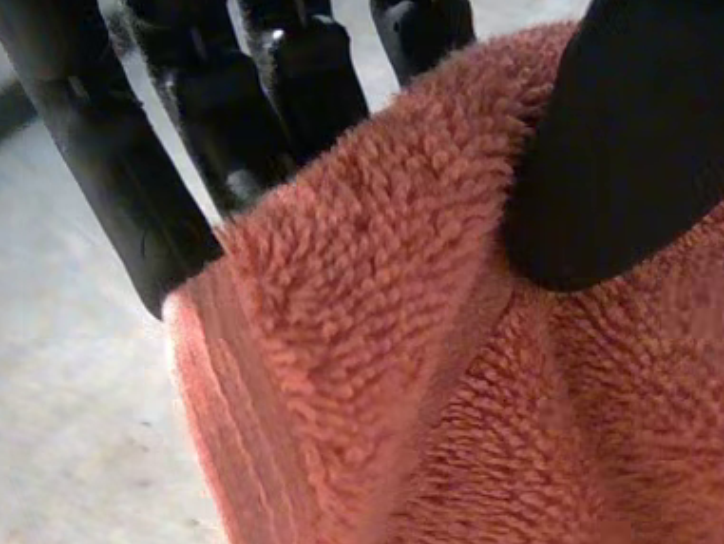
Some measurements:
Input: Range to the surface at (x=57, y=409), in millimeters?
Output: 834 mm
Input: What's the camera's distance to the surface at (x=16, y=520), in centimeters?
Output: 75.0 cm
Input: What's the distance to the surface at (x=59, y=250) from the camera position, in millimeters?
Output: 1035 mm
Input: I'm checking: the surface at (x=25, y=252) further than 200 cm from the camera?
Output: No
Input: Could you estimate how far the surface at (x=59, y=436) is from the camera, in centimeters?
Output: 80.7 cm
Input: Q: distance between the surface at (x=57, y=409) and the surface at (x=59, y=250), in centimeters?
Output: 28.1 cm
